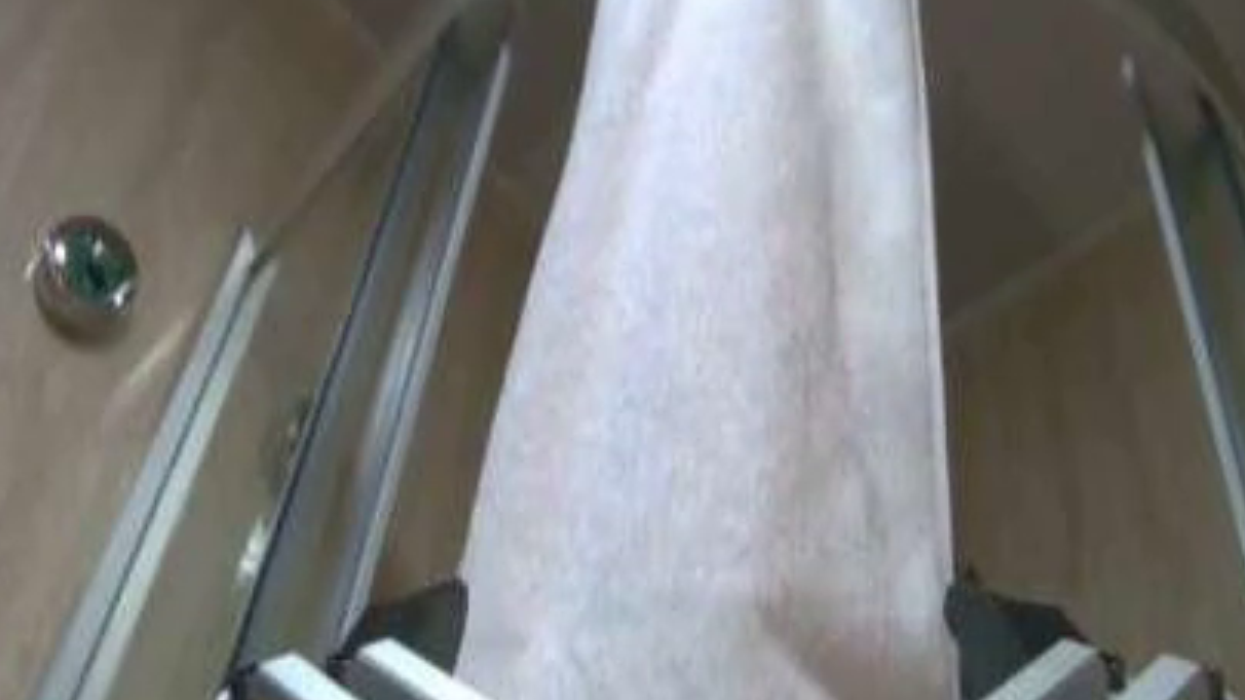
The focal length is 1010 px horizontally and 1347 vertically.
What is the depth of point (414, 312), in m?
0.689
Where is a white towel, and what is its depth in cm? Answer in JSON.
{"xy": [713, 525], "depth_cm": 34.3}
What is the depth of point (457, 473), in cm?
121.2
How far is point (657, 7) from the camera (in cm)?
58.2
